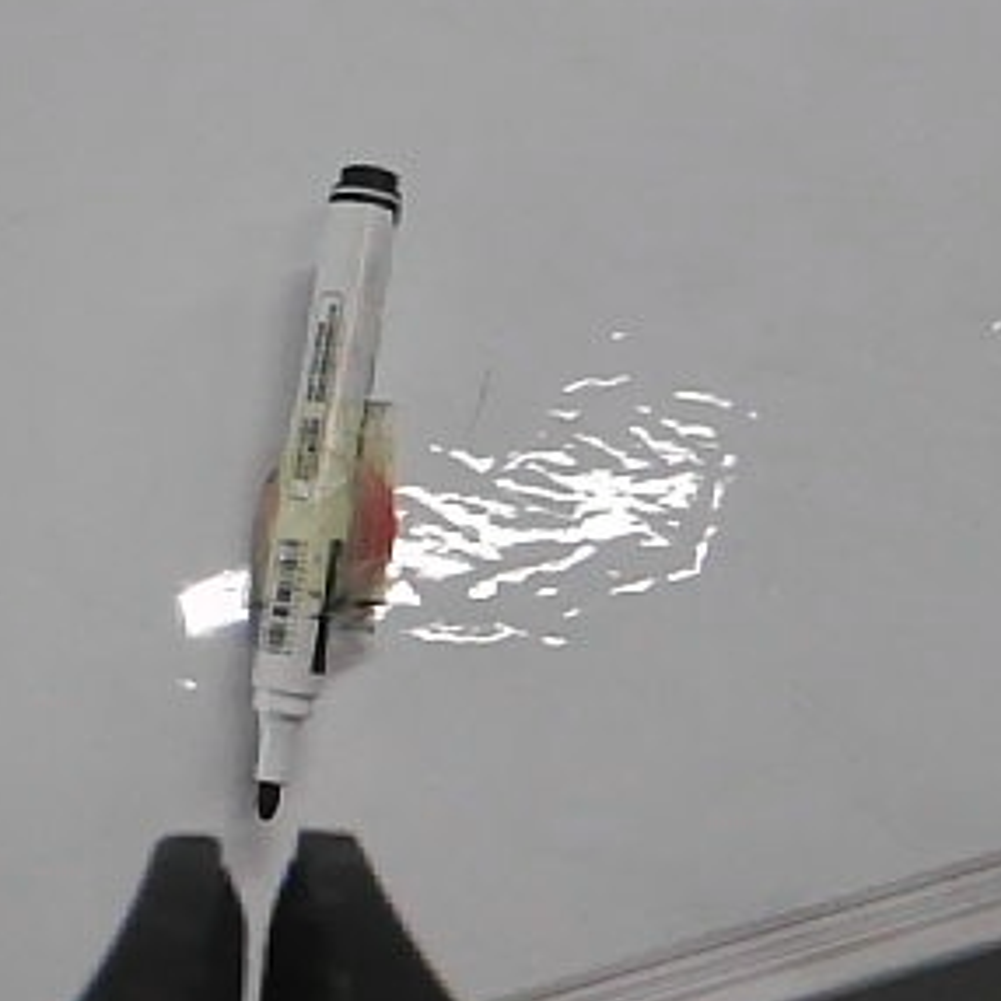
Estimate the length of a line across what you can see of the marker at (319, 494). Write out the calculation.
Actual size ≈ 13.5 cm
Edge pixels: (258, 802), (385, 171)
Apparent size = √((385 - 258)² + (802 - 171)²) = 644 px
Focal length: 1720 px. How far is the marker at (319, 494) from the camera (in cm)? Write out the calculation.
Distance from the camera = focal length · actual size / apparent size = 1720 · 13.5 / 644 = 36.1 cm
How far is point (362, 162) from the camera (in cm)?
39.1
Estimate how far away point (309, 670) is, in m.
0.35
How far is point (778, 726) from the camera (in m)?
0.38
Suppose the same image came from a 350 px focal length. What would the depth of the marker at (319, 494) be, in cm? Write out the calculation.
Distance from the camera = focal length · actual size / apparent size = 350 · 13.5 / 644 = 7.3 cm
